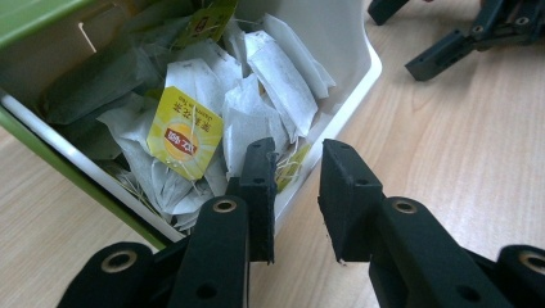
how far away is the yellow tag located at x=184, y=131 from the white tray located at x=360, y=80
About 9.8 cm.
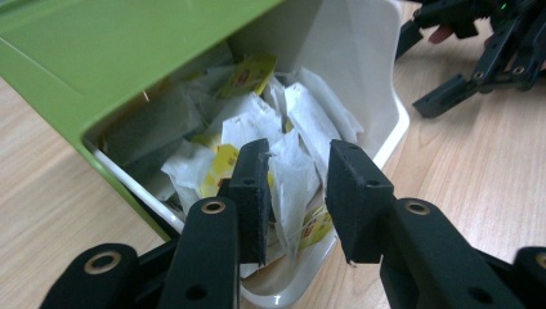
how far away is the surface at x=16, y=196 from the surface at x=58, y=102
About 20.4 cm.
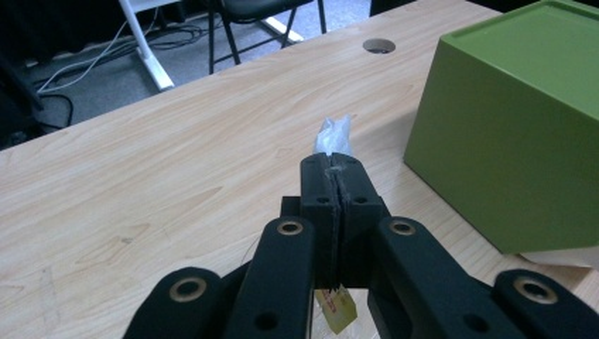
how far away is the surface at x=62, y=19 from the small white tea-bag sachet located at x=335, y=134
About 201.4 cm.
